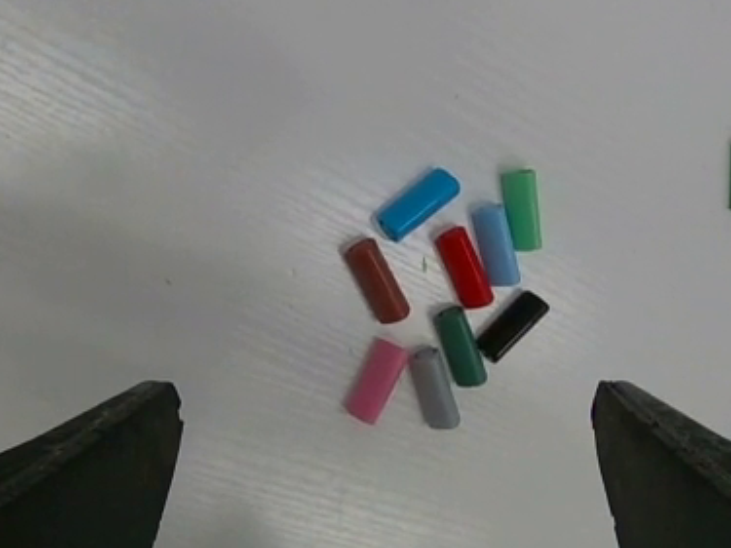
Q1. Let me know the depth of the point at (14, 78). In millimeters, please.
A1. 231 millimeters

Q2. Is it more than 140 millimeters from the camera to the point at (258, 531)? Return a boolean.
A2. True

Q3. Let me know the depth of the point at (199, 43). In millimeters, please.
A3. 247 millimeters

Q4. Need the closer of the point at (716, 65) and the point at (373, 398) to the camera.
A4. The point at (373, 398)

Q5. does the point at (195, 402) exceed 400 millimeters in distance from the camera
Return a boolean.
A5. False

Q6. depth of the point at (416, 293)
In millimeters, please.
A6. 284 millimeters

